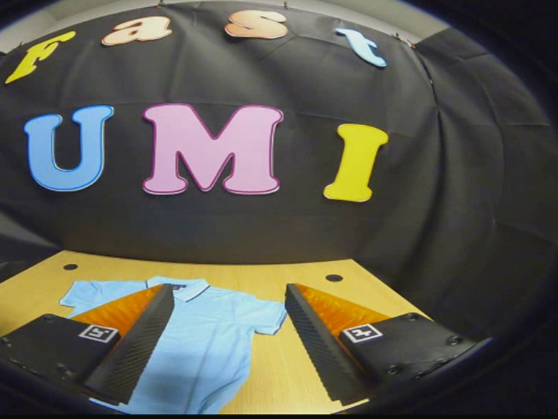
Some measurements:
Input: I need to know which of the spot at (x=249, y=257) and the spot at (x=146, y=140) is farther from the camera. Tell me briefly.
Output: The spot at (x=249, y=257) is further.
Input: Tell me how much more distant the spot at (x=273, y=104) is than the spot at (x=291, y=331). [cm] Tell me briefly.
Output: The spot at (x=273, y=104) is farther by 11 cm.
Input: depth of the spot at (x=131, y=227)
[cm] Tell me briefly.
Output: Around 56 cm.
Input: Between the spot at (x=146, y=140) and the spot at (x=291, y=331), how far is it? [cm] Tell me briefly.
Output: My estimate is 65 cm.
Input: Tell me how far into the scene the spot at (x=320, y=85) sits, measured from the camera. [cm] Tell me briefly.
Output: That's 52 cm.
